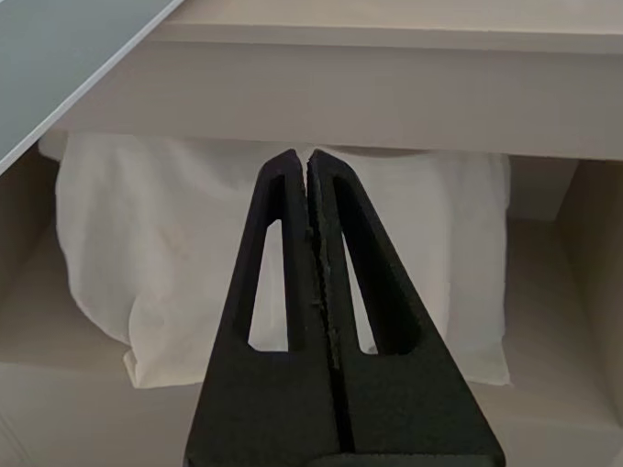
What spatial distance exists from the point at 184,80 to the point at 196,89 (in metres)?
0.011

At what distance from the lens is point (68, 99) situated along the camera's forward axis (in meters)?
0.285

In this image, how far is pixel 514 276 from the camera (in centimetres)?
89.3

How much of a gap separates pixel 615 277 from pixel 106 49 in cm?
70.0

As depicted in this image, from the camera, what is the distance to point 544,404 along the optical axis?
774mm

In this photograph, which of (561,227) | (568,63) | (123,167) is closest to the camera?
(568,63)

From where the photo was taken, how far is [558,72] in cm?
40.2

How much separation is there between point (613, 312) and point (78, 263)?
67.2 cm

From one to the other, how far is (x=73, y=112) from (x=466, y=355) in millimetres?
560

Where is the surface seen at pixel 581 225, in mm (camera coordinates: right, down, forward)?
(377, -14, 875)

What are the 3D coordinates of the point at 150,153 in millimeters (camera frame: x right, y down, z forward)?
(-173, -86, 616)

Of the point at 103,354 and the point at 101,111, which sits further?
the point at 103,354

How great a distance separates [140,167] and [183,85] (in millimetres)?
222

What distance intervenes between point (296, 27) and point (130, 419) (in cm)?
66.4

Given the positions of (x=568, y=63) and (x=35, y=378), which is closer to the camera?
(x=568, y=63)

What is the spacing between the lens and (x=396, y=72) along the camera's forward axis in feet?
1.340

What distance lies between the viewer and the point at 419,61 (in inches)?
15.76

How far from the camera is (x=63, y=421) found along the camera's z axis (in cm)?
87.6

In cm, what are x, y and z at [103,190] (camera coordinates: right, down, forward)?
(-23.5, -4.9, 64.5)

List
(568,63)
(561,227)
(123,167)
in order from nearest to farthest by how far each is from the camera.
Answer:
(568,63) < (123,167) < (561,227)

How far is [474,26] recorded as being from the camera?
0.385 metres

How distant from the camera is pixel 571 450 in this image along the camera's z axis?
31.78 inches

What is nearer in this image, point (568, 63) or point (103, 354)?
point (568, 63)
